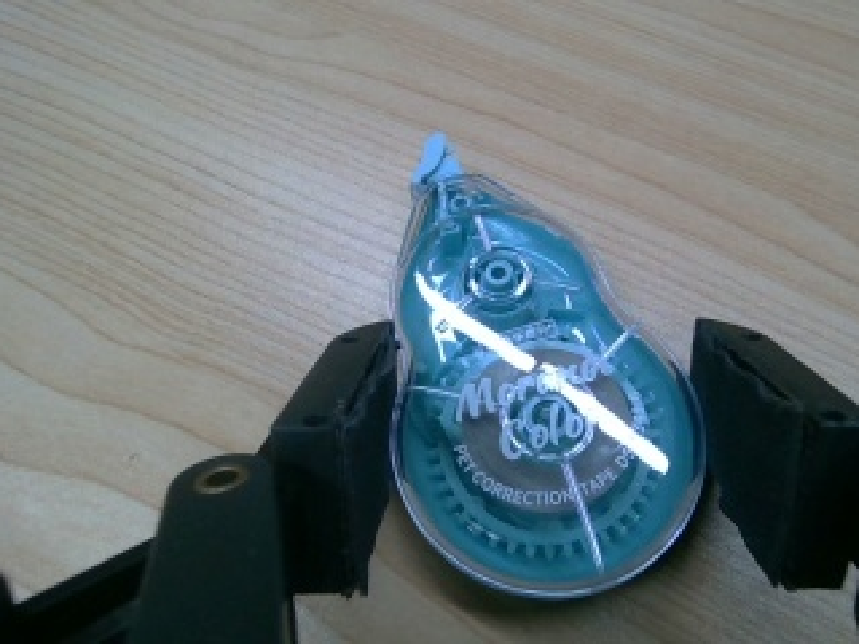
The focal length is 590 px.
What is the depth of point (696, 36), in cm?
16.1
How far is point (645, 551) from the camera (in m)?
0.077
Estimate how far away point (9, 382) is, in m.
0.114
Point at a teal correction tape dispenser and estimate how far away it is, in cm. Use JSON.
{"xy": [546, 438], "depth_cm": 8.0}
